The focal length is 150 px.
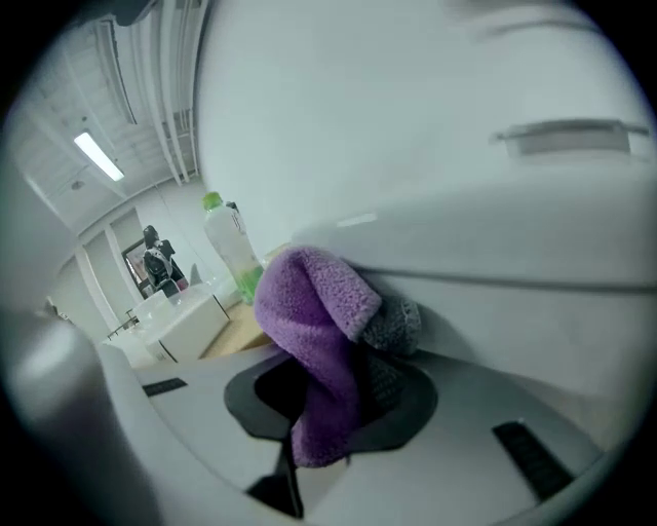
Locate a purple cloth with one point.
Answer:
(313,329)

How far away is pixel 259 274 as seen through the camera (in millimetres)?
238

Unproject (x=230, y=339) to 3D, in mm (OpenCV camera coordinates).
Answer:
(-121, 94, 158)

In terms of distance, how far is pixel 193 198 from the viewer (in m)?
2.053

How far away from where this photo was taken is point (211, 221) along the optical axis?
0.644 feet

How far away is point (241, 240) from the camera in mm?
225

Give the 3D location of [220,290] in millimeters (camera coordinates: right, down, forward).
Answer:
(-205, 52, 251)

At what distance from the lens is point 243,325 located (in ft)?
0.586

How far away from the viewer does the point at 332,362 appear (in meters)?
0.080

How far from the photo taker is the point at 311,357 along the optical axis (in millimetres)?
79

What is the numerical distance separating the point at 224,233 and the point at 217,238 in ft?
0.046

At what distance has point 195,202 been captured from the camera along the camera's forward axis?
2080mm
